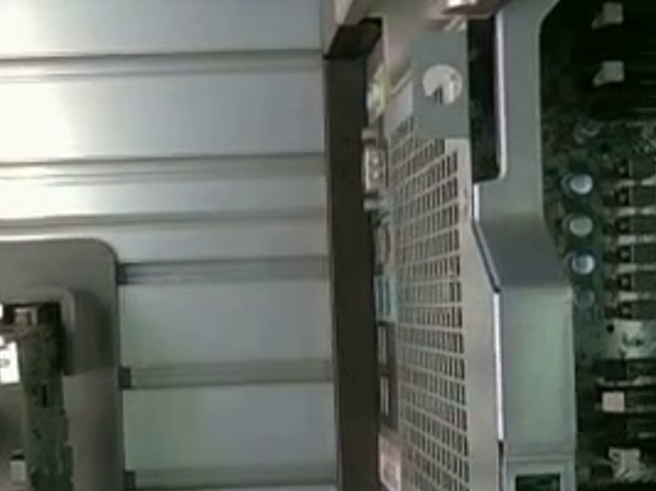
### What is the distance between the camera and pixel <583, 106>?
367 millimeters

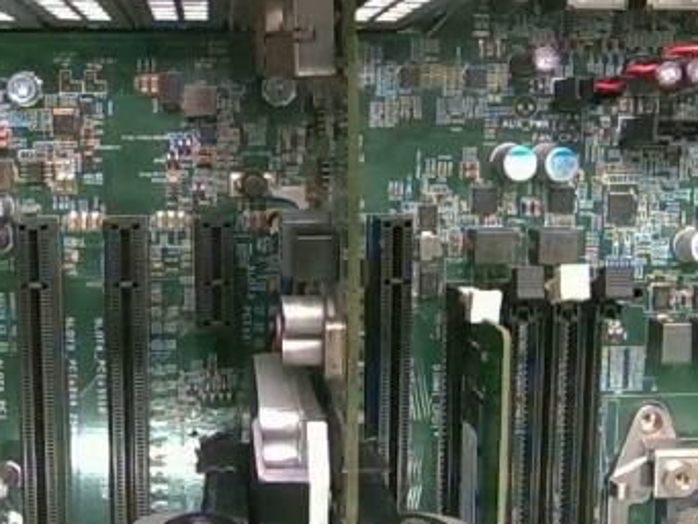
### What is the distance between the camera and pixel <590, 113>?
200 millimeters

